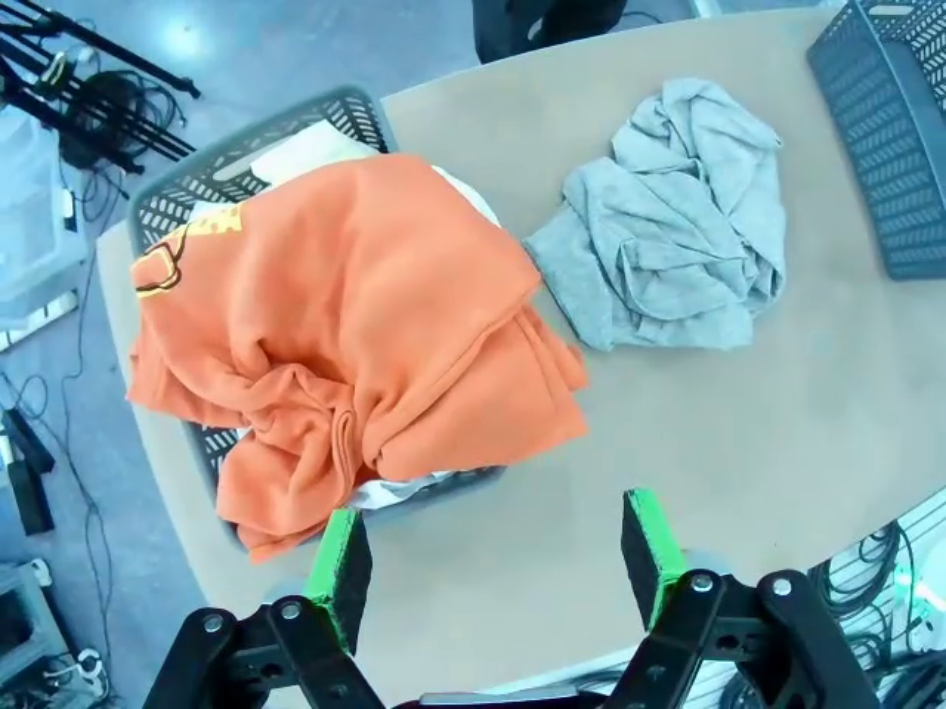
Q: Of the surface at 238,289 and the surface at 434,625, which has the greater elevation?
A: the surface at 238,289
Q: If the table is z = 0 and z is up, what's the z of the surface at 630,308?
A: 1.8cm
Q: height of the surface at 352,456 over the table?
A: 14.1cm
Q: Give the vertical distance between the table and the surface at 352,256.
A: 17.6cm
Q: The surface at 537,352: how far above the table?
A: 17.5cm
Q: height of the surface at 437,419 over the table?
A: 16.7cm
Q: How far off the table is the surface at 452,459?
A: 15.3cm
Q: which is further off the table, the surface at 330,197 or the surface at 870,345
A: the surface at 330,197
